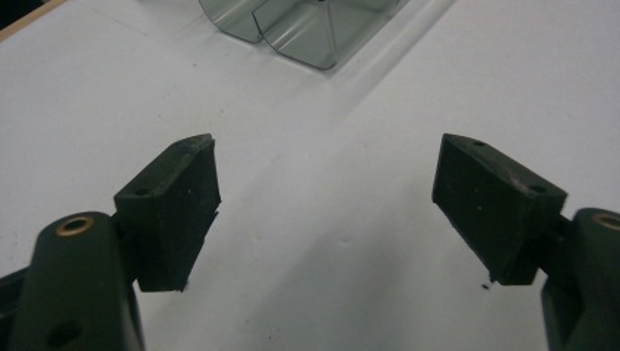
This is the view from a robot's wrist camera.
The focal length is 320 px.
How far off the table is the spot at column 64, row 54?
~0.0cm
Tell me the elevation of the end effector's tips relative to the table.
~3.3cm
